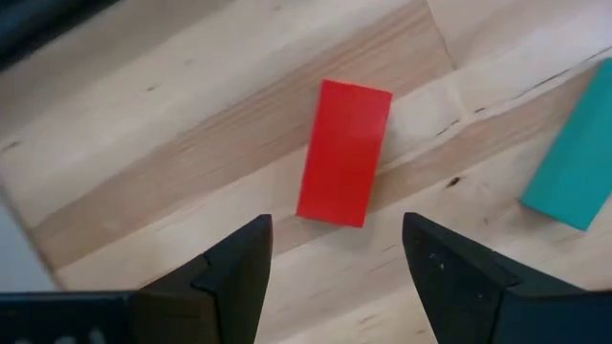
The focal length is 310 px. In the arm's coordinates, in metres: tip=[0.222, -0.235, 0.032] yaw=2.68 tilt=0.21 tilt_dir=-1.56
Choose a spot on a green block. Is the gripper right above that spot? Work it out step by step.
Green block: at (580, 177)
Where the gripper would land: (342, 203)
Offset right in the image ~ 0.108 m
Offset up in the image ~ 0.012 m
Image right, in the arm's axes = (cos(yaw), sin(yaw)) = (cos(2.68), sin(2.68)) = (-0.895, 0.445)
Image up, in the arm's axes = (-sin(yaw), cos(yaw)) = (-0.445, -0.895)
Move = offset right * image right + offset up * image up = 0.108 * (-0.895, 0.445) + 0.012 * (-0.445, -0.895) = (-0.102, 0.037) m
New position = tip + move = (0.222, -0.235) + (-0.102, 0.037) = (0.120, -0.198) m
Distance to move = sqrt((-0.102)**2 + 0.037**2) = 0.109 m
Lined up (within 0.02 m)? 0.109 >= 0.02, so no
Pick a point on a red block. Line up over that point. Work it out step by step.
Red block: at (345, 152)
Where the gripper would land: (342, 203)
Offset right in the image ~ 0.001 m
Offset up in the image ~ 0.023 m
Image right, in the arm's axes = (cos(yaw), sin(yaw)) = (cos(2.68), sin(2.68)) = (-0.895, 0.445)
Image up, in the arm's axes = (-sin(yaw), cos(yaw)) = (-0.445, -0.895)
Move = offset right * image right + offset up * image up = 0.001 * (-0.895, 0.445) + 0.023 * (-0.445, -0.895) = (-0.011, -0.020) m
New position = tip + move = (0.222, -0.235) + (-0.011, -0.020) = (0.211, -0.255) m
Distance to move = sqrt((-0.011)**2 + (-0.020)**2) = 0.023 m
Already lined up (within 0.02 m)? 0.023 >= 0.02, so no
